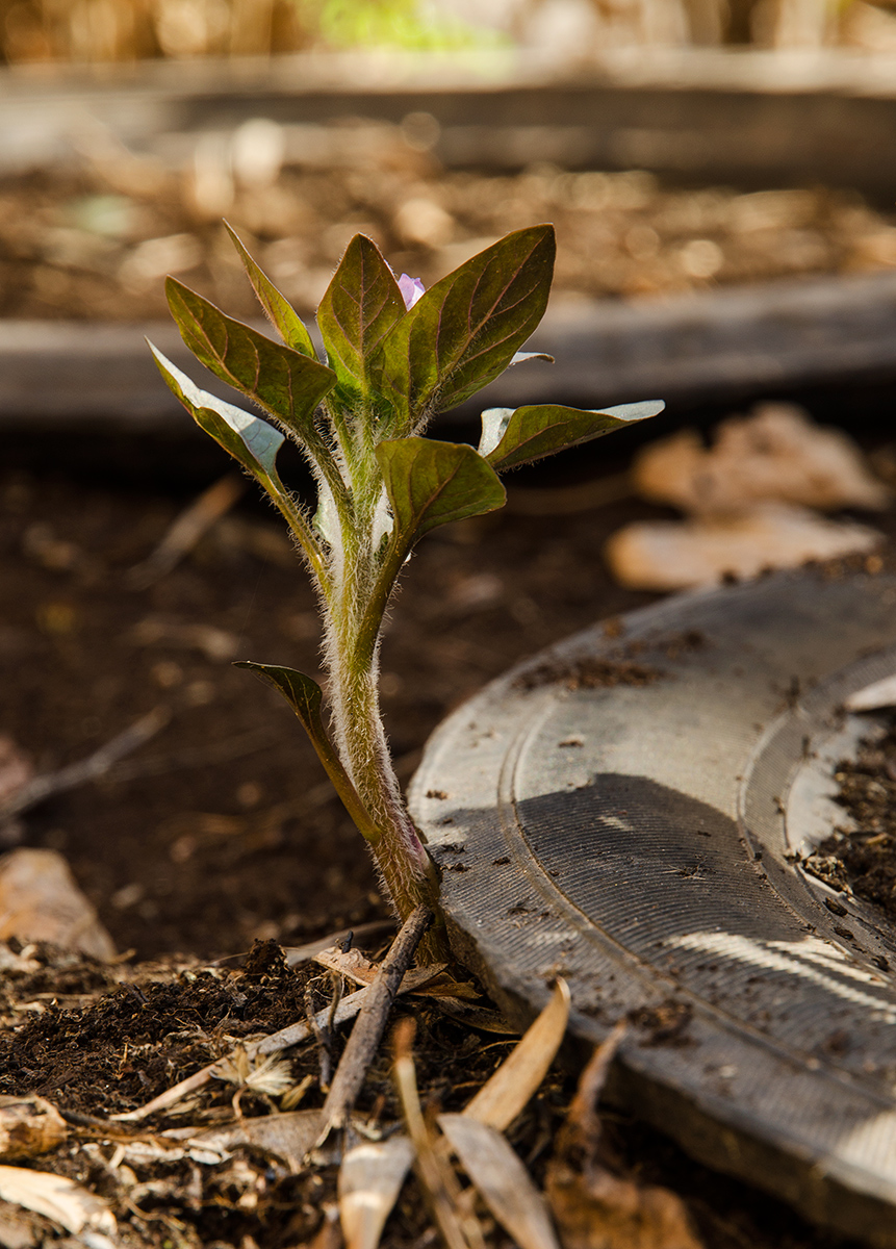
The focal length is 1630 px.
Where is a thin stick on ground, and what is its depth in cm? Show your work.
Pixel: (372, 1020)
Edge pixels: (322, 1138), (421, 906)
Span in the image = √((421 - 322)² + (1138 - 906)²) = 252 px
Real span ≈ 5.0 cm
Distance from the camera = focal length × real span / span in the image = 1630 × 5.0 / 252 = 32.3 cm
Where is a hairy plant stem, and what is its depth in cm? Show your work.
Pixel: (363, 710)
Edge pixels: (349, 451), (431, 961)
Span in the image = √((431 - 349)² + (961 - 451)²) = 517 px
Real span ≈ 10.9 cm
Distance from the camera = focal length × real span / span in the image = 1630 × 10.9 / 517 = 34.4 cm
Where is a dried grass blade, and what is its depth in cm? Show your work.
Pixel: (252, 1051)
Edge pixels: (114, 1119), (367, 989)
Span in the image = √((367 - 114)² + (1119 - 989)²) = 284 px
Real span ≈ 5.7 cm
Distance from the camera = focal length × real span / span in the image = 1630 × 5.7 / 284 = 32.7 cm
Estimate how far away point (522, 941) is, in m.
0.32
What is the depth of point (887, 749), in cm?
41.5
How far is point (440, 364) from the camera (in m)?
0.33
